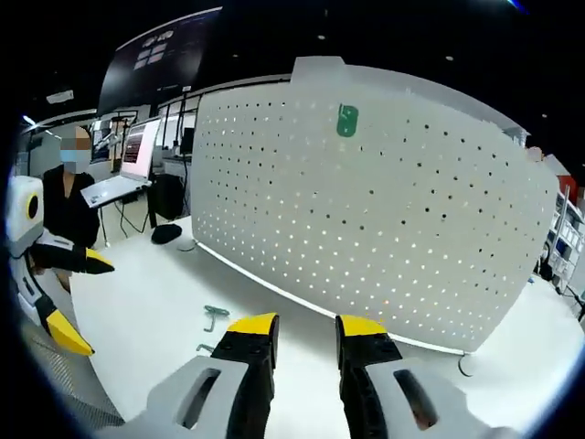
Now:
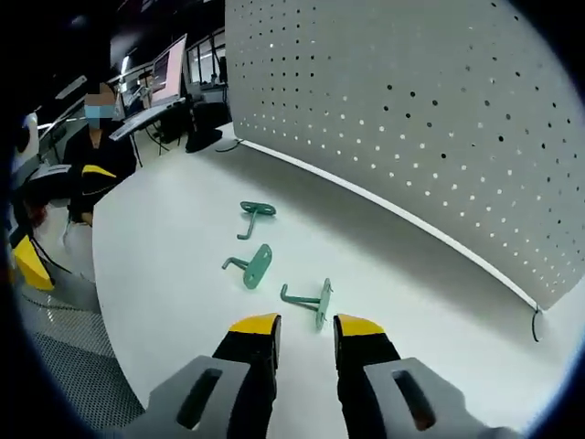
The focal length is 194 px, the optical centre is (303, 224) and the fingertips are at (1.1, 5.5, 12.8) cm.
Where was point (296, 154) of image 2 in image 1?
[245, 265]
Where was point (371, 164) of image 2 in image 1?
[323, 279]
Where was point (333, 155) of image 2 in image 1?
[284, 271]
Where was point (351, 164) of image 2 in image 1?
[300, 279]
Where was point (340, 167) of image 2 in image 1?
[289, 282]
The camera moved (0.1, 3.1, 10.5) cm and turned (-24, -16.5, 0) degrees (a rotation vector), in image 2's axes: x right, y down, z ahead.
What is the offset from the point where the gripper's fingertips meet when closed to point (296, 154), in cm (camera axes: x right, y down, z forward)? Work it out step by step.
Same point in image 1: (245, 265)
Lens distortion: too large to triangulate
Depth by eye: about 30.0 cm
Right of the camera: about -1.1 cm
Down from the camera: about -11.4 cm
From the fingertips = (right, down, depth) - fingertips = (-1.1, -11.4, 30.0) - (1.1, 5.5, 12.8) = (-2.2, -16.9, 17.2) cm
Would the fingertips close on that exact spot? no
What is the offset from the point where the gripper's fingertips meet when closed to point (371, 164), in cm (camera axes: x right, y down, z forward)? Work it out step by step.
Same point in image 1: (323, 279)
Lens distortion: too large to triangulate
Depth by eye: about 22.4 cm
Right of the camera: about 8.5 cm
Down from the camera: about -7.6 cm
From the fingertips = (right, down, depth) - fingertips = (8.5, -7.6, 22.4) - (1.1, 5.5, 12.8) = (7.4, -13.1, 9.6) cm
Would the fingertips close on that exact spot? no
